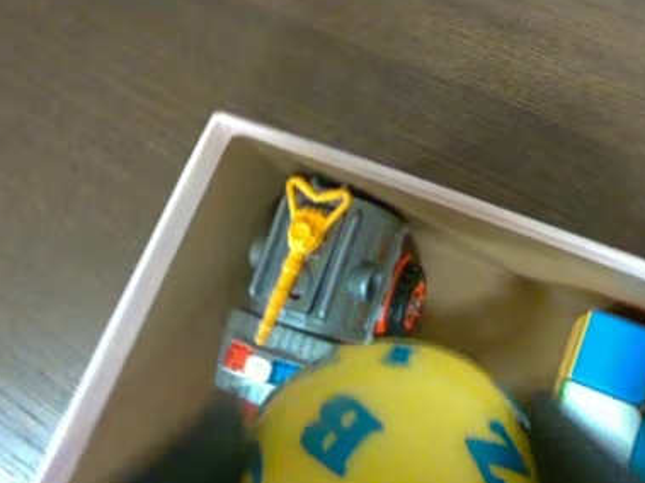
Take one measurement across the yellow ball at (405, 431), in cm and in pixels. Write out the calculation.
Physical size ≈ 4.0 cm
Edges: (256, 431), (525, 431)
Size in the image = 525 - 256 = 269 px
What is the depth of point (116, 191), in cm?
30.8
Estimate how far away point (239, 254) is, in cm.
21.9
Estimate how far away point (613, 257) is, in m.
0.149
